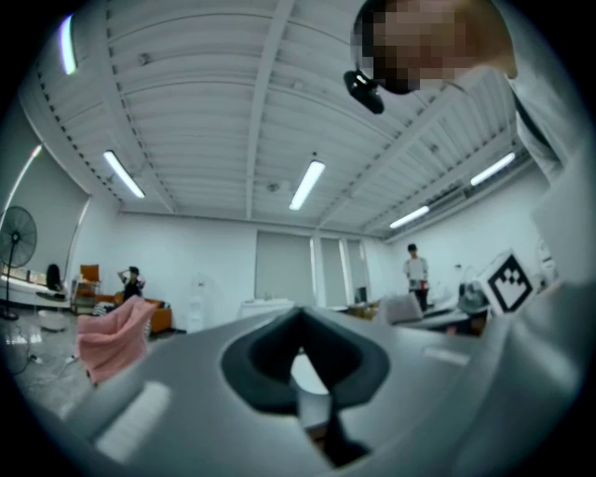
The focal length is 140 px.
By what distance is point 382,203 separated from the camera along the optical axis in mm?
3158

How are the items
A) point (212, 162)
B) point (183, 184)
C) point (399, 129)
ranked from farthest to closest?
point (183, 184) > point (212, 162) > point (399, 129)

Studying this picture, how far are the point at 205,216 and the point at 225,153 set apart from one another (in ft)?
5.997

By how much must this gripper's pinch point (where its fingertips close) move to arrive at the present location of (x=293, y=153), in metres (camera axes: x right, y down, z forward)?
(-0.088, -1.333, 1.750)

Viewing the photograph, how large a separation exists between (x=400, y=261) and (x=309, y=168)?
4.804 m

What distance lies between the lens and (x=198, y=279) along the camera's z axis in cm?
240.1

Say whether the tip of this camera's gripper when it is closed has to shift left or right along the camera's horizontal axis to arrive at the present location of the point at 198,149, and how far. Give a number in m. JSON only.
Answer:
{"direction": "left", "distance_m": 1.478}

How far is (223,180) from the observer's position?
2.253 meters

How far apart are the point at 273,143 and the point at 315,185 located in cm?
115.9

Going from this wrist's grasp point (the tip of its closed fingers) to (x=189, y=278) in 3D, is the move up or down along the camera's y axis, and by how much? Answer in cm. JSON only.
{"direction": "down", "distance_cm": 77.6}

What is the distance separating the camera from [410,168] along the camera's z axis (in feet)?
6.589

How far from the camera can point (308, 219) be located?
385.4 cm

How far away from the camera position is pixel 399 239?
457.3 cm

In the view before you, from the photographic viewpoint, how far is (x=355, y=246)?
4528mm

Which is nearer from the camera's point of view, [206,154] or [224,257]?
[206,154]

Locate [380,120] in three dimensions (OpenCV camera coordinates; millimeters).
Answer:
(1036, -1527, 1306)

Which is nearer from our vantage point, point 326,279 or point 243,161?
point 243,161

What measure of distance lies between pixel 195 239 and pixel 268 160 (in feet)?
8.038

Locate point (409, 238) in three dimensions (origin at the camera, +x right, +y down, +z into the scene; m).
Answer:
(3.869, -0.038, 4.170)

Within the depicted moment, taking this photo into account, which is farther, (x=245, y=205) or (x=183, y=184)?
(x=245, y=205)

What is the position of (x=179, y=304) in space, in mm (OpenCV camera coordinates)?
(-2556, 1370, 2277)

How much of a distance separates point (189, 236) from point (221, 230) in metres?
0.771

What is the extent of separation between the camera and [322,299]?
345.1 cm

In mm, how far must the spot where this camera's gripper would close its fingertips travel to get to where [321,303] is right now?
3697

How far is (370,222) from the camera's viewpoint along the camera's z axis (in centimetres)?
412.6

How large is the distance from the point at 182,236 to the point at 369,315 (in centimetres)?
455.7

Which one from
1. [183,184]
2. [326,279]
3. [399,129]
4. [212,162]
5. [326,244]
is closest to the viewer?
[399,129]
